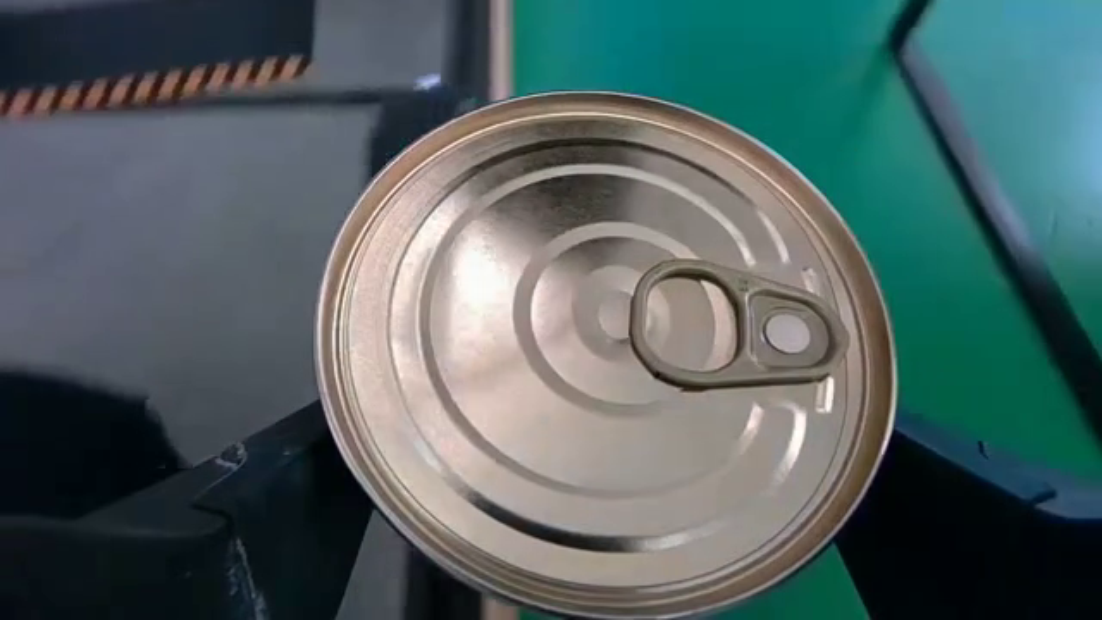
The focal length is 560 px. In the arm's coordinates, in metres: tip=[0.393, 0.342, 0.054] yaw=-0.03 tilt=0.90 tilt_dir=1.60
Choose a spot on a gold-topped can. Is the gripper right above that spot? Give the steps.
Gold-topped can: pixel (606, 352)
Spot straight below the gripper: (603, 406)
Gap right in the picture ≈ 0.000 m
Gap up in the picture ≈ -0.003 m
Picture right, in the arm's axes = (cos(yaw), sin(yaw)) = (cos(-0.03), sin(-0.03)) = (1.000, -0.030)
Picture up, in the arm's axes = (-sin(yaw), cos(yaw)) = (0.030, 1.000)
Move = gap right × picture right + gap up × picture up = 0.000 × (1.000, -0.030) + (-0.003) × (0.030, 1.000) = (0.000, -0.003) m
New position = tip + move = (0.393, 0.342) + (0.000, -0.003) = (0.393, 0.339) m
Distance to move = √(0.000² + (-0.003)²) = 0.003 m
Lined up (within 0.02 m)? 0.003 < 0.02, so yes
